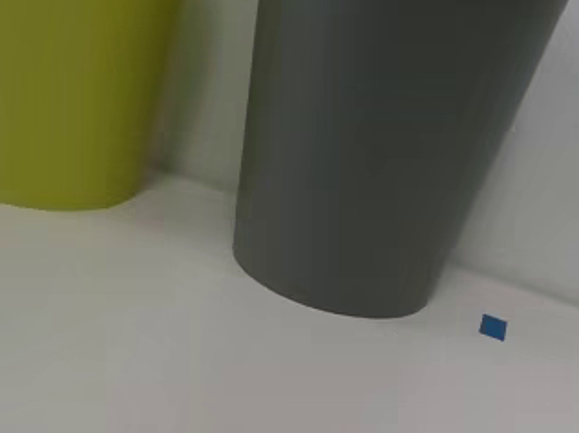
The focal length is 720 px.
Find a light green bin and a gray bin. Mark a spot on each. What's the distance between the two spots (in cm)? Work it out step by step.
Light green bin: pixel (46, 24), depth ≈ 45.9 cm
Gray bin: pixel (375, 106), depth ≈ 42.3 cm
Difference across the image ≈ 21.8 cm
Depth difference = 45.9 - 42.3 = 3.6 cm
Total distance = √(difference across the image² + depth difference²) = √(21.8² + 3.6²) = 22.1 cm
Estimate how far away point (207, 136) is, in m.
0.65
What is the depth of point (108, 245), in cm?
50.0
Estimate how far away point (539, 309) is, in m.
0.59
